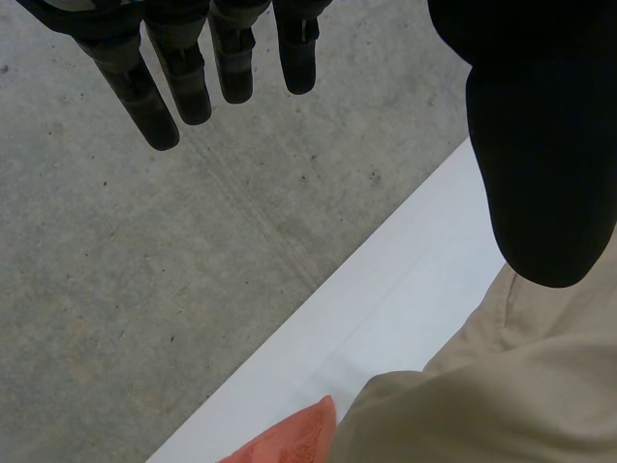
Prompt: What's the camera's distance to pixel x=266, y=135? In inches, please.
Response: 23.2 in.

Prompt: Estimate how far from the lens the orange cloth seen at x=284, y=440 is. In inches, please.
Response: 13.0 in.

Prompt: Would you say pixel x=91, y=369 or pixel x=277, y=200 is farther from the camera?
Response: Pixel x=277, y=200.

Prompt: What distance is pixel x=236, y=266 from the camera at? In inches, please.
Response: 22.3 in.

Prompt: So how far away from us is pixel x=29, y=258 in this picture? In inches, please.
Response: 18.0 in.

Prompt: Can you tell how far pixel x=31, y=327 is from the camera? In inches, please.
Response: 18.0 in.

Prompt: Report the depth value at pixel x=322, y=312. In inches, please.
Response: 21.1 in.

